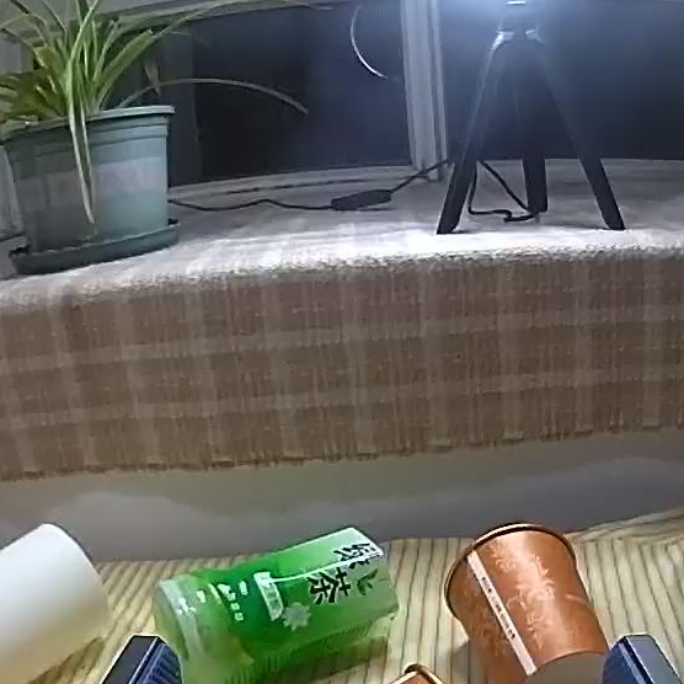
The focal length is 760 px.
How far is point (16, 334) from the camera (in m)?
0.458
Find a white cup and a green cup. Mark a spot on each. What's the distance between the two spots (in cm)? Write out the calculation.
White cup: at (21, 612), depth: about 35.7 cm
Green cup: at (233, 623), depth: about 34.9 cm
Difference across the image: about 11.9 cm
Depth difference = 35.7 - 34.9 = 0.8 cm
Straight-line distance = sqrt(difference across the image^2 + depth difference^2) = sqrt(11.9^2 + 0.8^2) = 11.9 cm
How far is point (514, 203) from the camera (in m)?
0.628
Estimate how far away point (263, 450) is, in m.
0.491
